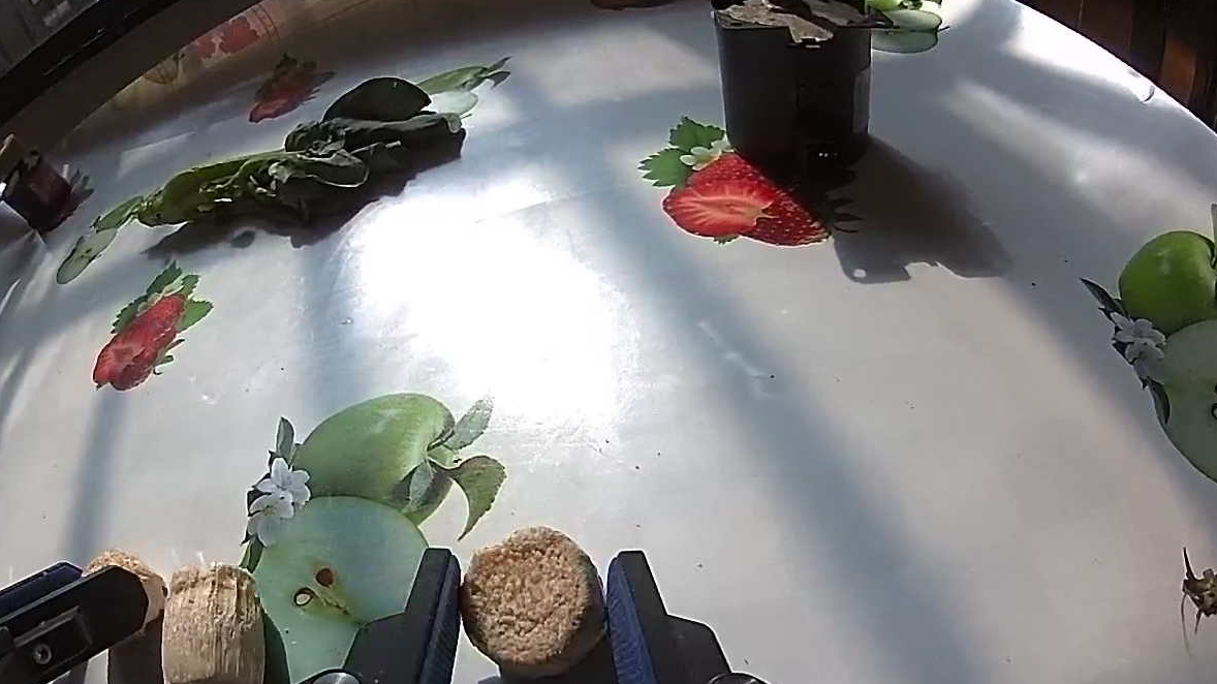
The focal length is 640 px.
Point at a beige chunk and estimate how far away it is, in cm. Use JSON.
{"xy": [533, 600], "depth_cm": 11.5}
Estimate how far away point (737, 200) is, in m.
0.20
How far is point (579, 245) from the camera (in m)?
0.21
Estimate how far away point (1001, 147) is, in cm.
18.4
